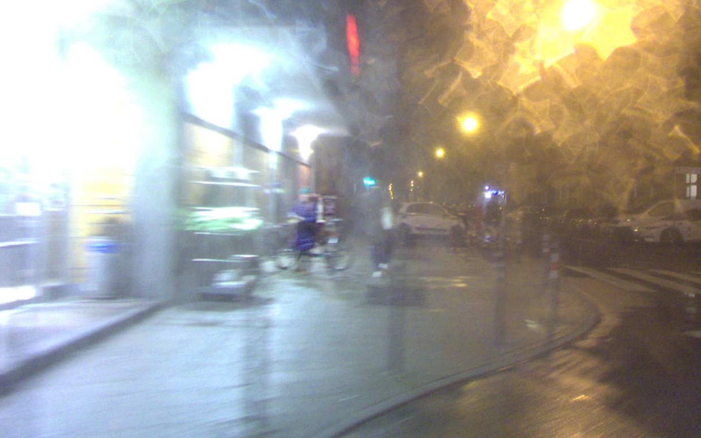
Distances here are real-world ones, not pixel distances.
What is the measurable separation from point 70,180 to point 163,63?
5.70ft

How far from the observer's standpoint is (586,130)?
50026 mm

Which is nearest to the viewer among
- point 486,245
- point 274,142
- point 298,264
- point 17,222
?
point 17,222

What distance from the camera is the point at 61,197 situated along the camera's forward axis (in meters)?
6.75

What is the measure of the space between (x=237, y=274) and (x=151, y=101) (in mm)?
2412

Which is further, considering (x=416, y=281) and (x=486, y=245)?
(x=486, y=245)

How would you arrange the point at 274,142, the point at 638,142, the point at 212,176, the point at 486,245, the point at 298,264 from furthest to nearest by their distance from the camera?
the point at 638,142 > the point at 486,245 > the point at 274,142 > the point at 298,264 > the point at 212,176

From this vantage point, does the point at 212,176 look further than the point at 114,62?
Yes

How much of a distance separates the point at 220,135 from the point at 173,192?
2.21 m

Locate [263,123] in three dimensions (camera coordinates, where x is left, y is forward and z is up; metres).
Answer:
(1.85, 11.96, 1.96)

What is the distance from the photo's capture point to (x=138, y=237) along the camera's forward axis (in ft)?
22.7

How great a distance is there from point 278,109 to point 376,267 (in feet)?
14.9

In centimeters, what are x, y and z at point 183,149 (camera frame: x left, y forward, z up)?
(216, 728, 86)

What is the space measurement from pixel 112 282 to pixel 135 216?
0.79m

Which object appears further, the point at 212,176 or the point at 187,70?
the point at 212,176

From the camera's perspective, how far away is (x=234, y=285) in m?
7.58

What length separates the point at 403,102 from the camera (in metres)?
32.0

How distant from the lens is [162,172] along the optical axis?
6.98 meters

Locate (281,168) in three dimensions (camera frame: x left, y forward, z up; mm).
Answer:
(1707, 13928, 1212)

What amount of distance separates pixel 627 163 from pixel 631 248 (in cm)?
2300

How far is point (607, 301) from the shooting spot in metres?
8.63

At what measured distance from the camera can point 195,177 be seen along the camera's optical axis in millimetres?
7960

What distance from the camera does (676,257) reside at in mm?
17370
